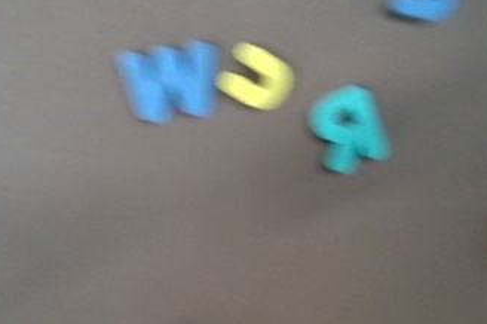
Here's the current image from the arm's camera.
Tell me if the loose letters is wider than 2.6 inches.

nope

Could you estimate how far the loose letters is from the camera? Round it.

~10 inches

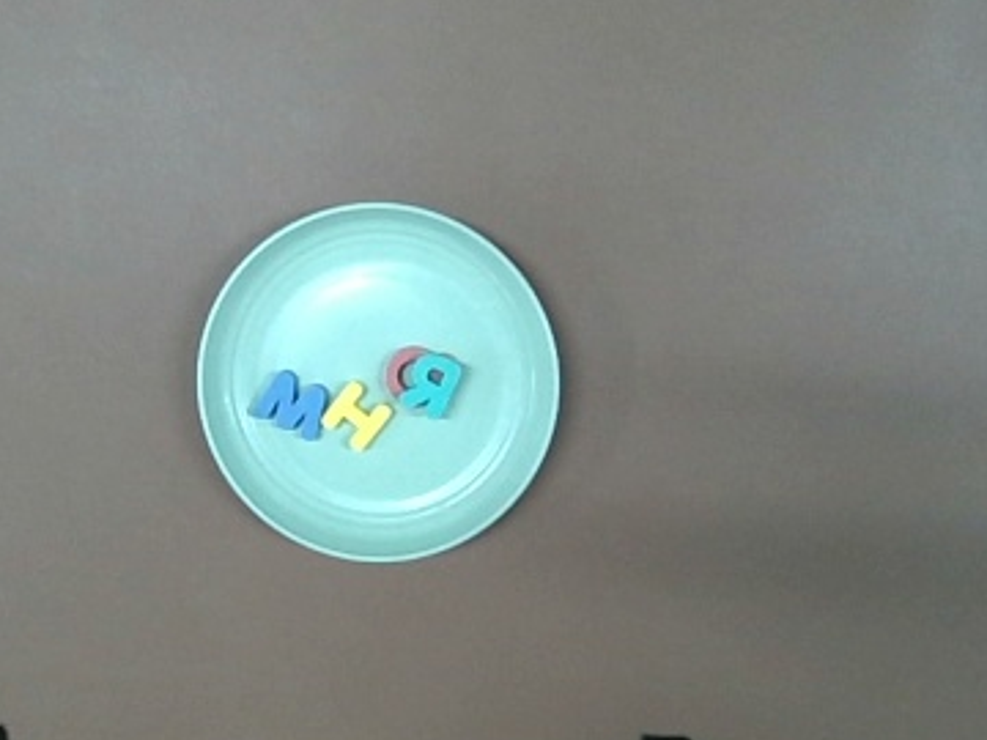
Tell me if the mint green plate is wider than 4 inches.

yep

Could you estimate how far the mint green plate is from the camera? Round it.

~24 inches

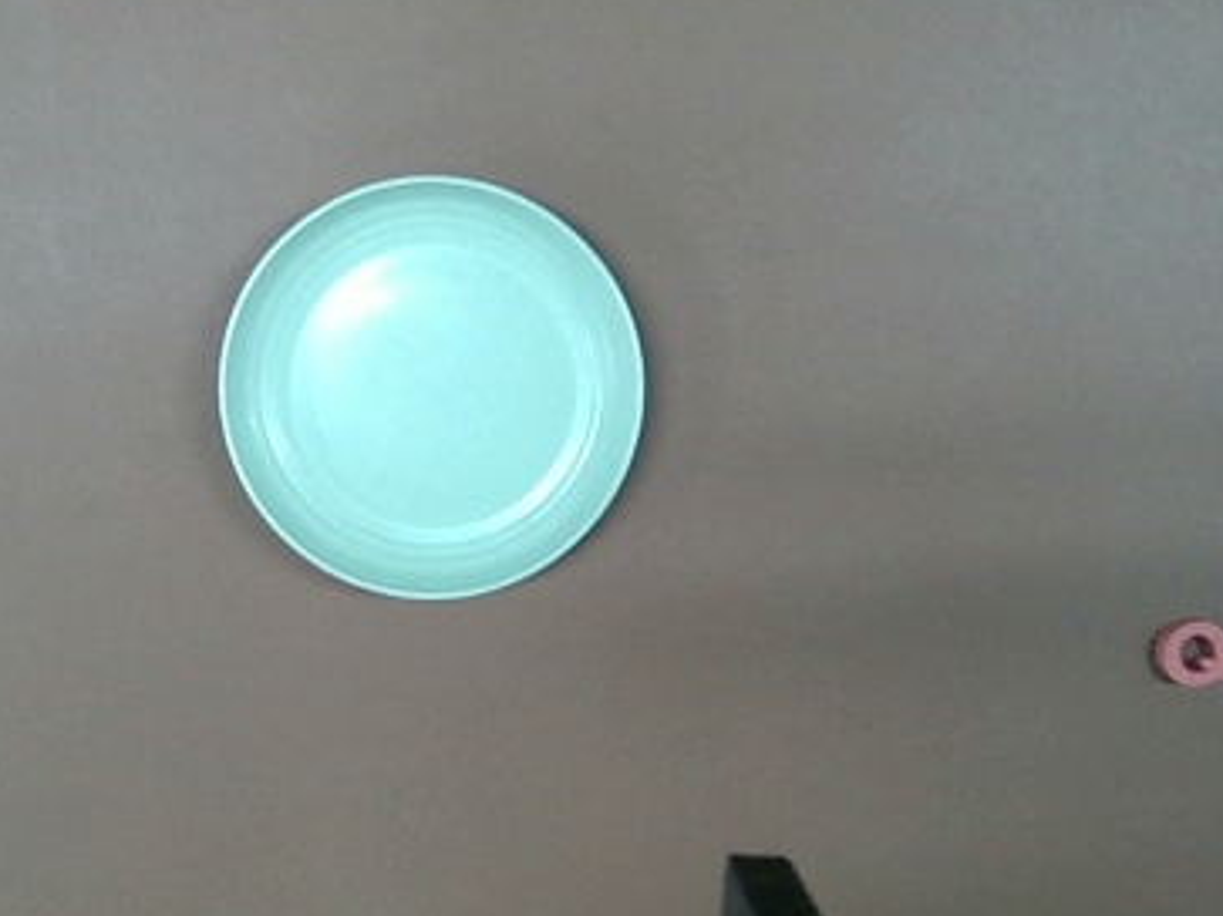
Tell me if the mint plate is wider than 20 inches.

nope

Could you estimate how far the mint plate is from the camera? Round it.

~25 inches

